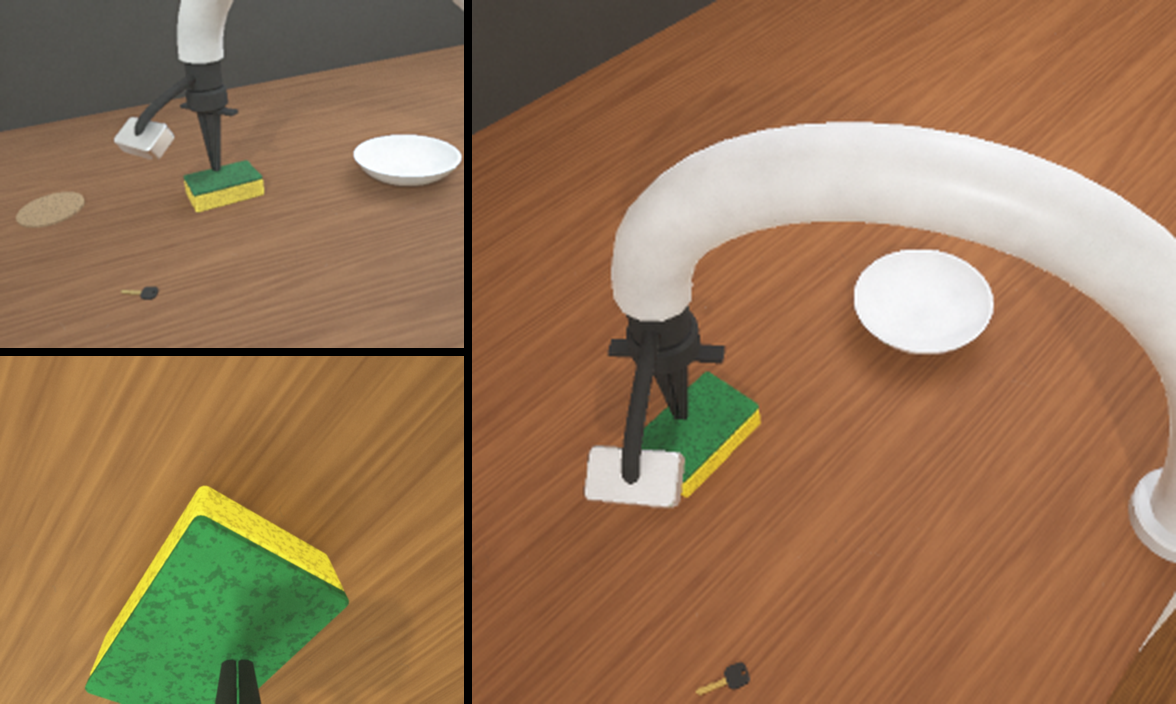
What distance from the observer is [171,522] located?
14.4cm

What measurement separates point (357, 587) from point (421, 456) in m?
0.069

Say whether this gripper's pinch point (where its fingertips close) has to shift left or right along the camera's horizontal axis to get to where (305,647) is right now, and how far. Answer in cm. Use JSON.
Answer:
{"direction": "right", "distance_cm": 4.1}

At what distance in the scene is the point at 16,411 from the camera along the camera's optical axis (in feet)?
0.390

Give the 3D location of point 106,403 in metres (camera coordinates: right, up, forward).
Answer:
(-0.046, 0.047, 0.118)

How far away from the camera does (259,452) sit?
12.8 centimetres

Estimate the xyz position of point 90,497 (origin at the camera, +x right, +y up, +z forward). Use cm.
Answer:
(-6.0, 1.4, 13.6)

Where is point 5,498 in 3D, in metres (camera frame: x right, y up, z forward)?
(-0.095, 0.013, 0.136)

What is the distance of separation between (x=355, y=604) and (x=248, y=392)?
0.393ft

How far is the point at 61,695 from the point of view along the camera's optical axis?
20.4 centimetres

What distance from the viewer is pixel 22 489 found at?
134 mm

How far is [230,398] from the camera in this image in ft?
0.388

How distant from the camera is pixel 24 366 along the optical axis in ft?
0.366

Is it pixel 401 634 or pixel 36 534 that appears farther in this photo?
pixel 401 634

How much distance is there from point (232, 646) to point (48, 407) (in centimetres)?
11.7

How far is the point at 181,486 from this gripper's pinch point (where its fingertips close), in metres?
0.079

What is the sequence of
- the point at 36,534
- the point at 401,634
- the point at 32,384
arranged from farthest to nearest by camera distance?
the point at 401,634, the point at 36,534, the point at 32,384

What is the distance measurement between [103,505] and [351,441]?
0.347 ft

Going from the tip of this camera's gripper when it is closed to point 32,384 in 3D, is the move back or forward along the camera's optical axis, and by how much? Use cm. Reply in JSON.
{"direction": "back", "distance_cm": 2.1}

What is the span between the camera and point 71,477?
0.132m

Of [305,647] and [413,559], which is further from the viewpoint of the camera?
[305,647]

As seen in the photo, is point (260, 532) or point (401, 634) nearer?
point (260, 532)

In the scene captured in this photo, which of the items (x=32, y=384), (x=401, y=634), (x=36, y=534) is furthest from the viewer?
(x=401, y=634)

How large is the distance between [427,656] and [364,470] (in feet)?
0.434

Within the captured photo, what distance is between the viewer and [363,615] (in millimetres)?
175

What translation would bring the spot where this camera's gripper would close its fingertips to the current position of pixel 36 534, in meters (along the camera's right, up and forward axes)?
(-0.090, 0.055, 0.009)

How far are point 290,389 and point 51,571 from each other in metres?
0.135
